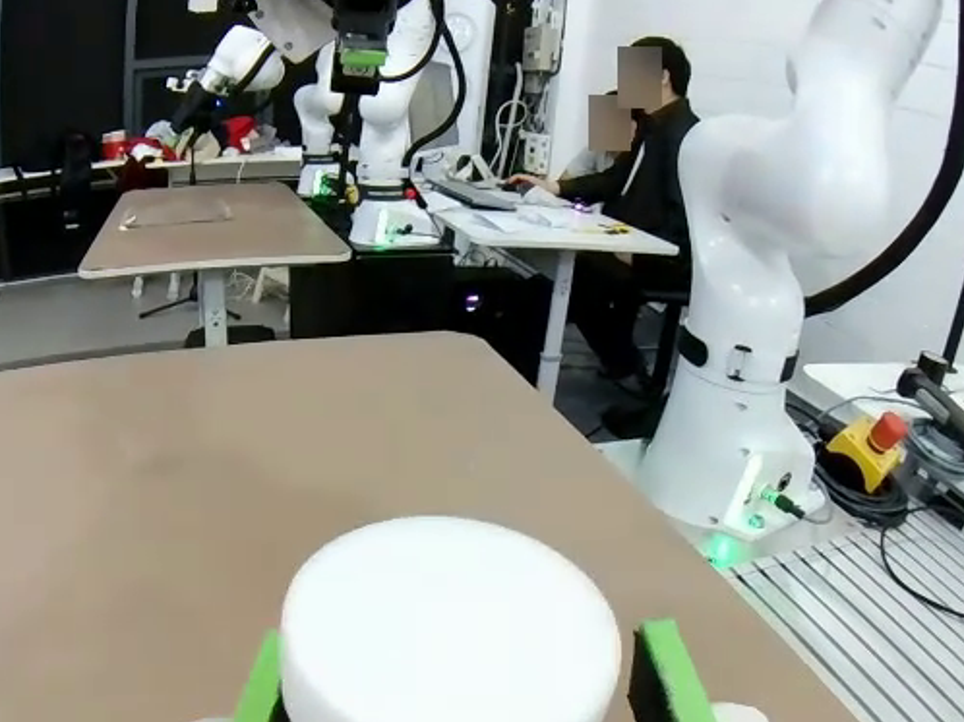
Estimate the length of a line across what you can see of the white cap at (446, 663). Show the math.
True size ≈ 5.1 cm
Opposite edges: (283, 663), (618, 663)
Apparent size = 618 − 283 = 335 px
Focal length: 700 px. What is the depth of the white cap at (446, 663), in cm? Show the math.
Distance from the camera = focal length × true size / apparent size = 700 × 5.1 / 335 = 10.7 cm
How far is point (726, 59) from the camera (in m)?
2.790
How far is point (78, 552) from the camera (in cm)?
36.0
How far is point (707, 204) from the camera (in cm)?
58.6
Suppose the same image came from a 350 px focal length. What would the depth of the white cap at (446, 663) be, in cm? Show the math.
Distance from the camera = focal length × true size / apparent size = 350 × 5.1 / 335 = 5.3 cm
